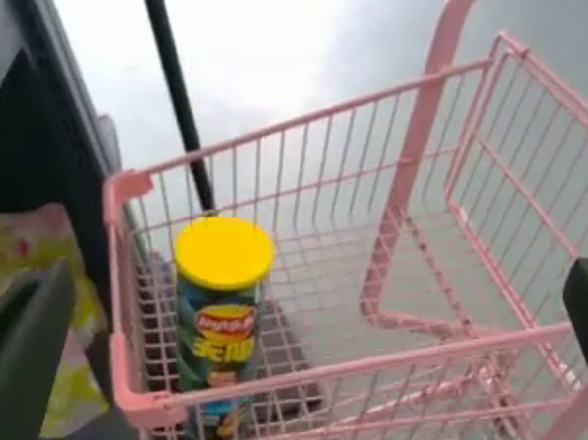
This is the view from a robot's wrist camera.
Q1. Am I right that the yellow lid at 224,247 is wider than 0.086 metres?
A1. No.

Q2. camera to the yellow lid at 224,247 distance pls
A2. Approx. 439 millimetres.

